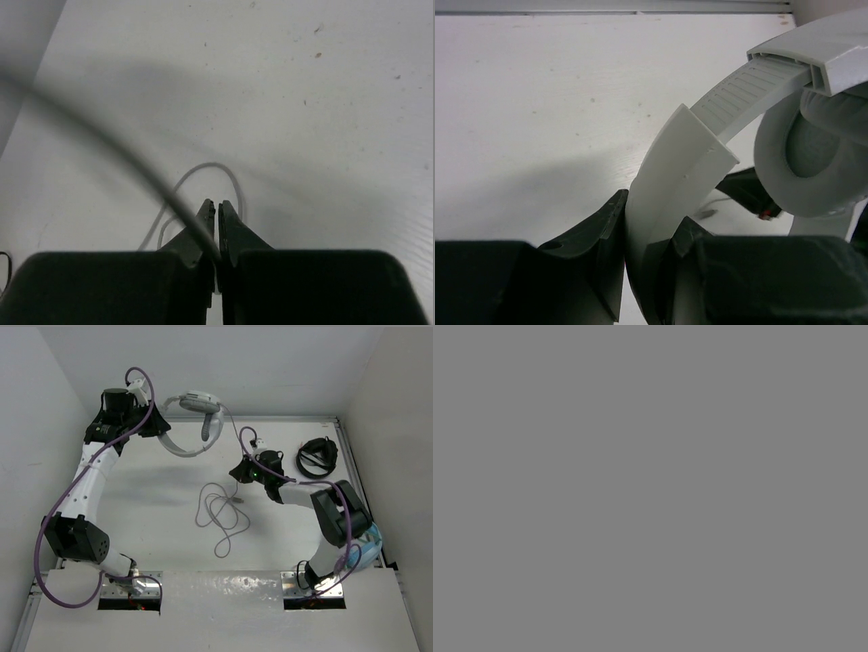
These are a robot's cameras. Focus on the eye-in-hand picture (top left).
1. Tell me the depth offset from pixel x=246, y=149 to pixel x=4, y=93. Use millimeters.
309 millimeters.
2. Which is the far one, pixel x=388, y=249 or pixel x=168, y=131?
Pixel x=168, y=131.
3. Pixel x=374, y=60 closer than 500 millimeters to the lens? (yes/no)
Yes.
